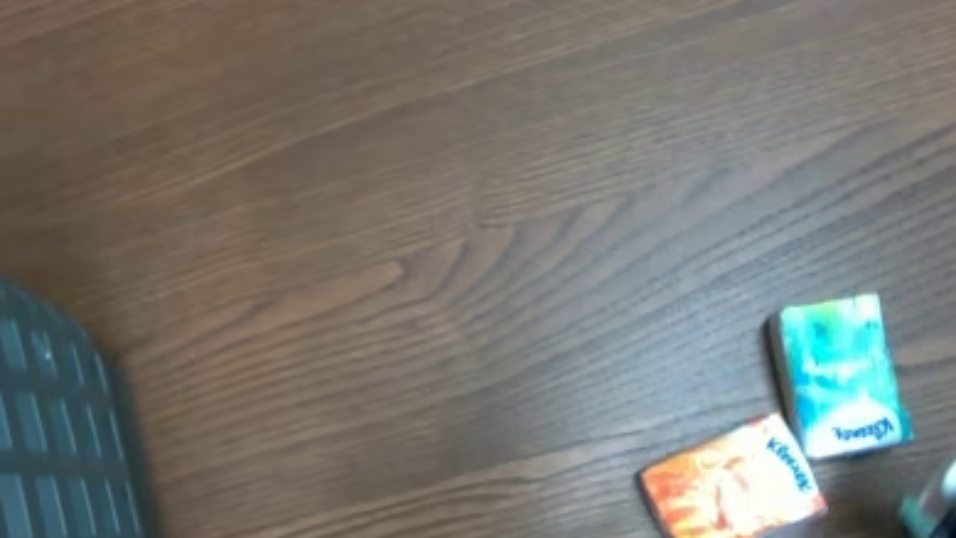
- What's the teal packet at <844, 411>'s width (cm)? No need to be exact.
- About 5 cm, judging by the image.
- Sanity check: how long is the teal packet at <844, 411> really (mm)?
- Roughly 73 mm at its longest.
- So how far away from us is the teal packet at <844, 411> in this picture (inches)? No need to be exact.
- Maybe 15 in.
